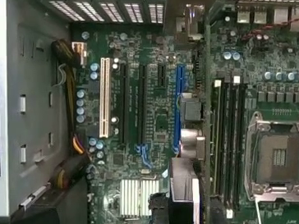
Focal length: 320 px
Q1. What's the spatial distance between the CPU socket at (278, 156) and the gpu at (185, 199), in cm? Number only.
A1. 27.1

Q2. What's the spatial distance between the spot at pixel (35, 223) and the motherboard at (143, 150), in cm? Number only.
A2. 14.3

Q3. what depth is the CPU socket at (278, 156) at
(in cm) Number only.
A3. 36.0

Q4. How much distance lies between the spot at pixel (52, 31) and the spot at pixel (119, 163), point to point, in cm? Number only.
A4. 15.8

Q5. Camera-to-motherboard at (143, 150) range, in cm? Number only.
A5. 35.7

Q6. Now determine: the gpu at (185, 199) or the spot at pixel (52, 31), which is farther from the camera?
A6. spot at pixel (52, 31)

